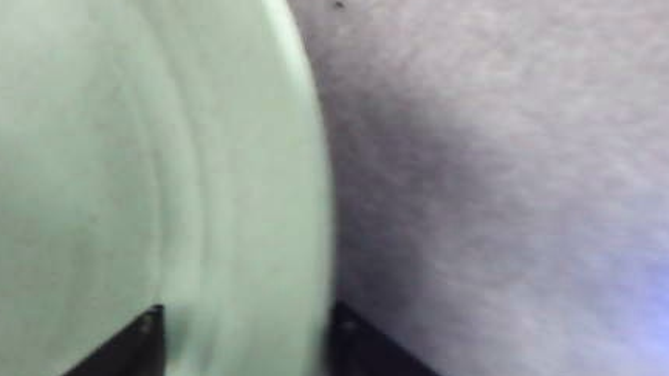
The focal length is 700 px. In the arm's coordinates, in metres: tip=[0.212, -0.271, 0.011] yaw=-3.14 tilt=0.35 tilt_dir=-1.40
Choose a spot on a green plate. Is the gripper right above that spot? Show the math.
Green plate: at (31, 112)
Going straight down, the gripper lands at: (247, 329)
Gap right in the image ≈ -0.041 m
Gap up in the image ≈ 0.042 m
Image right, in the arm's axes = (cos(yaw), sin(yaw)) = (cos(-3.14), sin(-3.14)) = (-1.000, -0.002)
Image up, in the arm's axes = (-sin(yaw), cos(yaw)) = (0.002, -1.000)
Move = gap right × image right + gap up × image up = -0.041 × (-1.000, -0.002) + 0.042 × (0.002, -1.000) = (0.041, -0.042) m
Target = tip + move = (0.212, -0.271) + (0.041, -0.042) = (0.253, -0.313) m
Distance to move = √(0.041² + (-0.042)²) = 0.059 m
Lined up (within 0.02 m)? 0.059 ≥ 0.02, so no
